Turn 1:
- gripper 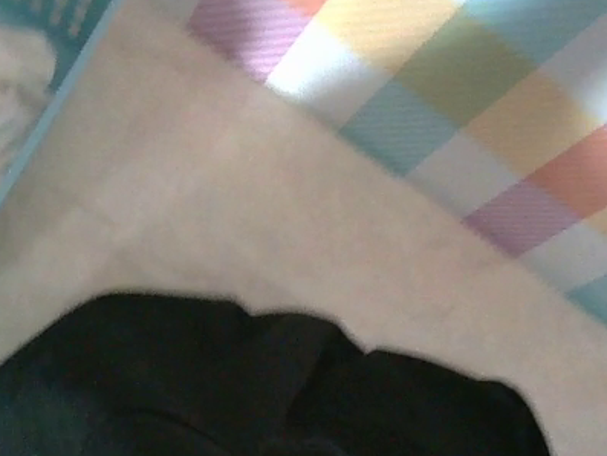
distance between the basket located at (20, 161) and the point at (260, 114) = 0.283 m.
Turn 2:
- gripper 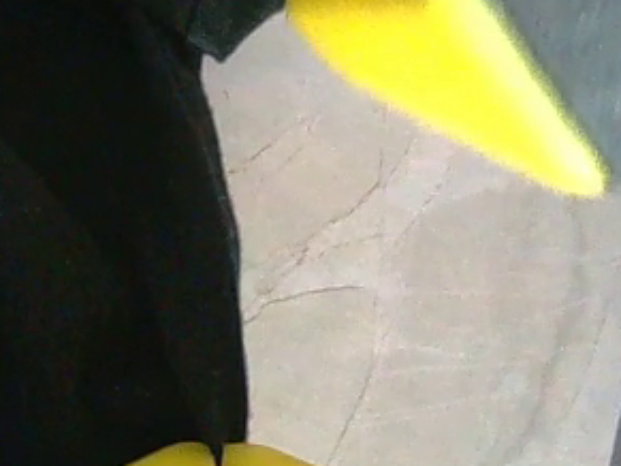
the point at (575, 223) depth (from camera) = 0.276 m.
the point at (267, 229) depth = 0.191 m.
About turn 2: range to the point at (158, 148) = 0.131 m.
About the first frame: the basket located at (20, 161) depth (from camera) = 0.303 m.
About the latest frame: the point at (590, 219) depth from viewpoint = 0.282 m.
